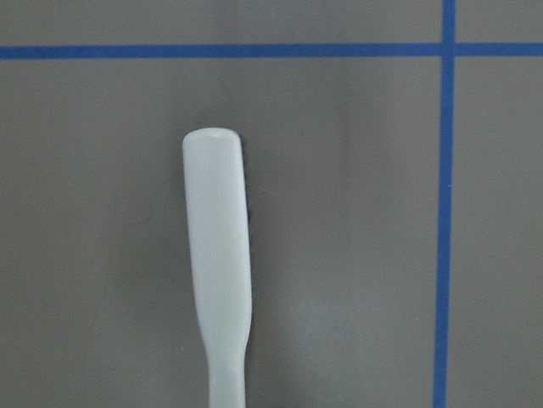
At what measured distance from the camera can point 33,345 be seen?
321 millimetres

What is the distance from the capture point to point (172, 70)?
300mm

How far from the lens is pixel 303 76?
0.30m

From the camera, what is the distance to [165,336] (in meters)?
0.32

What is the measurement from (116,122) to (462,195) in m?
0.27

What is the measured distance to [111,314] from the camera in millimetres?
317

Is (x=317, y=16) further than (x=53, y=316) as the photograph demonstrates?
No

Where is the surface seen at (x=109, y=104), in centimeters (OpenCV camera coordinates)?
(-12.6, -7.6, 30.3)

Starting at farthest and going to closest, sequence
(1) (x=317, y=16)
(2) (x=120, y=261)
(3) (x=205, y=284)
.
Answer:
(2) (x=120, y=261)
(1) (x=317, y=16)
(3) (x=205, y=284)

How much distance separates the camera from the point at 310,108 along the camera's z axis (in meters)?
0.30

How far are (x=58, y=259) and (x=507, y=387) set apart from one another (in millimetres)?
372

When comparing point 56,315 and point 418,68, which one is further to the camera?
point 56,315

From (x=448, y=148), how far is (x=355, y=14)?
12.2 cm

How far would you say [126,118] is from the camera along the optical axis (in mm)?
304

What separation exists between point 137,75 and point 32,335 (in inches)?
8.94

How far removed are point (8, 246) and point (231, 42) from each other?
0.789 feet

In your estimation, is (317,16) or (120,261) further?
(120,261)

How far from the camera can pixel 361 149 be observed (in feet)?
0.98

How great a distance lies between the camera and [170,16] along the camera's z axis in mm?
297

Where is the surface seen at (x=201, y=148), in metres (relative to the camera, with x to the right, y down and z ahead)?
(-0.045, -0.034, 0.247)

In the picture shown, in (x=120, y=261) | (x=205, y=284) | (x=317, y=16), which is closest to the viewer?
(x=205, y=284)

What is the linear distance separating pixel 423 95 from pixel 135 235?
0.25 m

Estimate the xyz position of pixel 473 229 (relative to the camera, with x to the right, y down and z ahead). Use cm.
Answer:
(15.4, 2.1, 30.2)
